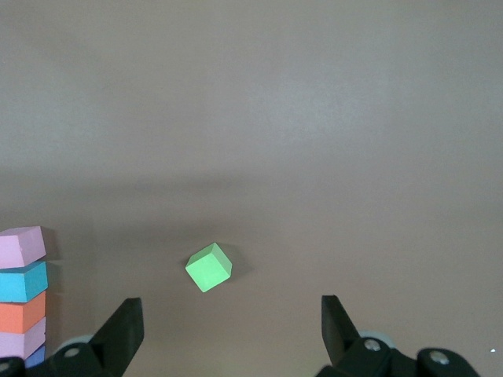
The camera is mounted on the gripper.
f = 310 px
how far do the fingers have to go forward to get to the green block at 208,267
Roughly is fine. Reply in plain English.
The forward offset of the green block at 208,267 from the gripper's fingertips along the gripper's pointing direction is 38 centimeters.
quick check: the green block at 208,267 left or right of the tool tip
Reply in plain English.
Relative to the end effector, the green block at 208,267 falls on the left.
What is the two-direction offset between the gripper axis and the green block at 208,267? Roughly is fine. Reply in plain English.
The alignment correction needed for the green block at 208,267 in the gripper frame is 7 centimeters left and 13 centimeters down.
